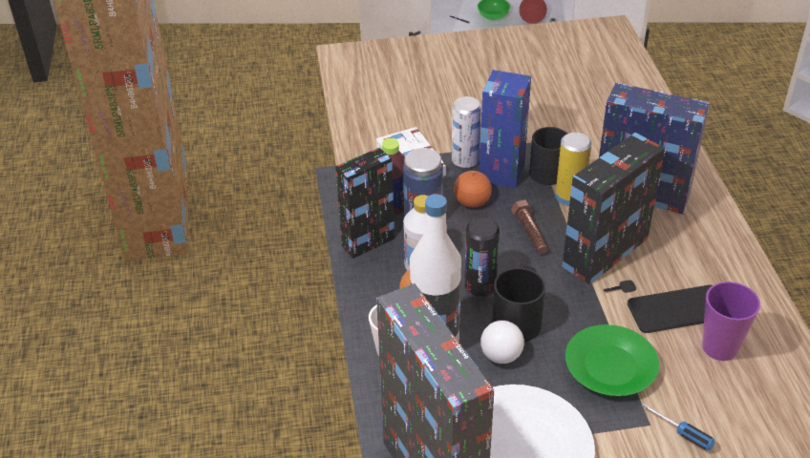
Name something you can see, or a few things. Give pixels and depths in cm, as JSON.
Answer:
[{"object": "plate", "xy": [612, 360], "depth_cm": 165.5}, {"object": "box", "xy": [429, 384], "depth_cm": 126.3}]

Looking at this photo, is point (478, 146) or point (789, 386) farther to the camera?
point (478, 146)

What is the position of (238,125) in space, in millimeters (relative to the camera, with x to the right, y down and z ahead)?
(-564, -350, 3589)

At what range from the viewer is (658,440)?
154.8 centimetres

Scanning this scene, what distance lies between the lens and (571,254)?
1776 mm

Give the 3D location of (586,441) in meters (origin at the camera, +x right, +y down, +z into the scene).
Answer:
(0.262, 0.307, 1.531)

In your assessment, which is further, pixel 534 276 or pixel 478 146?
pixel 478 146

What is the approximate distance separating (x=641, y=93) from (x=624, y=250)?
274 mm

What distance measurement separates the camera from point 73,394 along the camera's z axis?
9.022 ft

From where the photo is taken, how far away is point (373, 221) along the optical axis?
1.81 m

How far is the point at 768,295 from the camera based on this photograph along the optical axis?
1.76m

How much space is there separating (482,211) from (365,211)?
0.818ft

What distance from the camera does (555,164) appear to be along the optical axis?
6.365 ft

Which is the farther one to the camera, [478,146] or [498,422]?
[478,146]

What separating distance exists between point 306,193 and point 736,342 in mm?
1911

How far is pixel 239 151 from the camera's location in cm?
348.5

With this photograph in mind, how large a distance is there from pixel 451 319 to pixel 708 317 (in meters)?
0.39

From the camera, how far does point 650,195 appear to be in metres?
1.78
